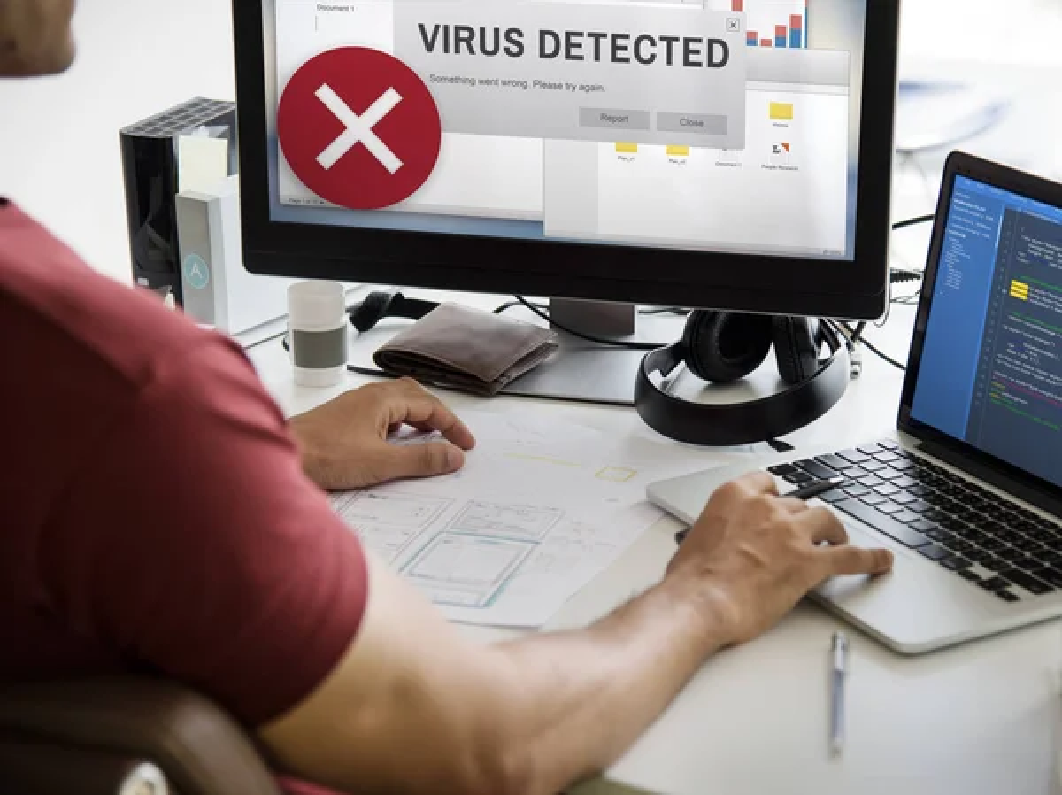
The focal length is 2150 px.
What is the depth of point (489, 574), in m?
1.41
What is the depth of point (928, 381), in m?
1.53
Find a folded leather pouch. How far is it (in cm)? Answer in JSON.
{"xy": [466, 349], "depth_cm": 170.3}
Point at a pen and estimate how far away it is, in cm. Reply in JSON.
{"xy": [793, 494], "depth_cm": 146.2}
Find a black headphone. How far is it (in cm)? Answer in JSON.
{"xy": [735, 362], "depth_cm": 166.0}
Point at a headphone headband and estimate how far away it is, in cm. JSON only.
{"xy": [740, 413], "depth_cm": 157.2}
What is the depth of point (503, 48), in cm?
158.8
